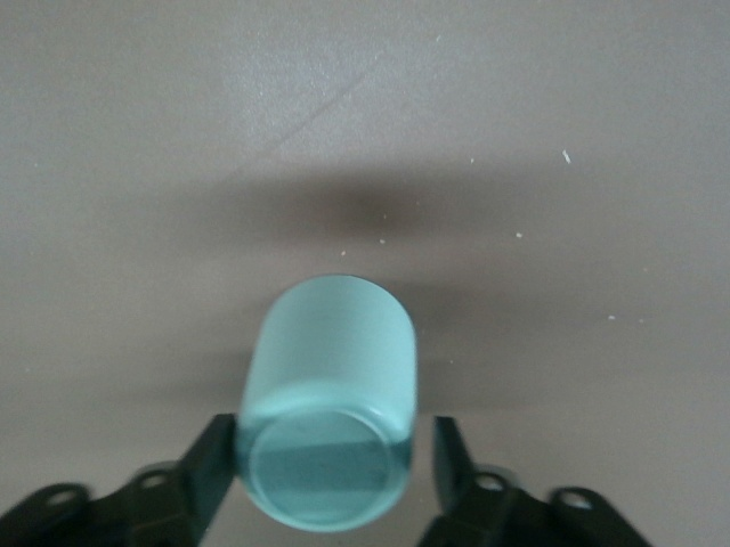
Estimate the true distance between the point at <630, 465> and the point at <137, 46>. Give it in inches. A rough figure will do. roughly 12 in
camera distance: the point at <408, 34> less than the point at <630, 465>? yes
So how far away from us is the point at <81, 239> in this picture? Give it in inches. A rough figure will do. Roughly 8 in.
Could you check if the point at <337, 492> is closer to the camera than 9.9 in? yes
